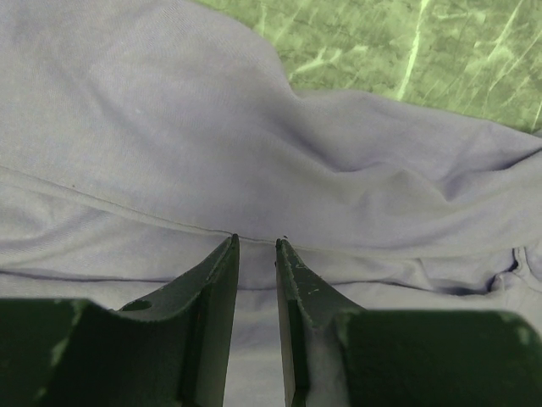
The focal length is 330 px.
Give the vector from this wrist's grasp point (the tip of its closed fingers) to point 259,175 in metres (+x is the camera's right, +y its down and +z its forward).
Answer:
(0.001, -0.033, 0.020)

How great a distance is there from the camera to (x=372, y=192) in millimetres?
185

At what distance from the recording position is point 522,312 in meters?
0.251

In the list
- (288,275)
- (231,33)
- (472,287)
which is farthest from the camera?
(472,287)

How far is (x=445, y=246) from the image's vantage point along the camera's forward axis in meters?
0.207

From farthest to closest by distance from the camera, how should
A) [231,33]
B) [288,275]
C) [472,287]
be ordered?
[472,287] → [231,33] → [288,275]

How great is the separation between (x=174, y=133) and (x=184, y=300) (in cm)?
9.8

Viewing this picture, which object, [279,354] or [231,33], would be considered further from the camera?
[279,354]

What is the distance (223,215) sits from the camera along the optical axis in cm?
17.1

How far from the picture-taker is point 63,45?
13.8 centimetres

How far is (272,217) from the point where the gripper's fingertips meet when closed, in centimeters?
3.1

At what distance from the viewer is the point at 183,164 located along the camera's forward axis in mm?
160

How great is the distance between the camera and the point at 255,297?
18.6 cm

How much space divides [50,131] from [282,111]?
0.342 ft

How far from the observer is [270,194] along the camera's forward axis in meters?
0.173

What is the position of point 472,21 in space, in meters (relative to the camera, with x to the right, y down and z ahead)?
(0.117, -0.106, 0.189)

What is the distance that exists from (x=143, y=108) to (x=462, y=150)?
182mm

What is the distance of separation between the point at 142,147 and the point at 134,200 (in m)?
0.025

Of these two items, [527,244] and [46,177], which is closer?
[46,177]

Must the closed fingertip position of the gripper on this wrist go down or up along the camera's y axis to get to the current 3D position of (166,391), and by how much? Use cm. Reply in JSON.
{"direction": "down", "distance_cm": 1.7}

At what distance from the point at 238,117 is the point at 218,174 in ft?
0.096

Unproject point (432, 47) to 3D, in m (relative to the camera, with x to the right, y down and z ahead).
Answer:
(0.092, -0.090, 0.186)

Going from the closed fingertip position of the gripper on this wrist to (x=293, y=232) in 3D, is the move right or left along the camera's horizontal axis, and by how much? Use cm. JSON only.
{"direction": "right", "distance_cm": 1.9}

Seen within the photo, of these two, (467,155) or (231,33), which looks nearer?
(231,33)

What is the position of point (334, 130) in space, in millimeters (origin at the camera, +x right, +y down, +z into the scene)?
(33, -39, 169)

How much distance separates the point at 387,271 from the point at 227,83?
145 mm

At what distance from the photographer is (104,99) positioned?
5.75 inches
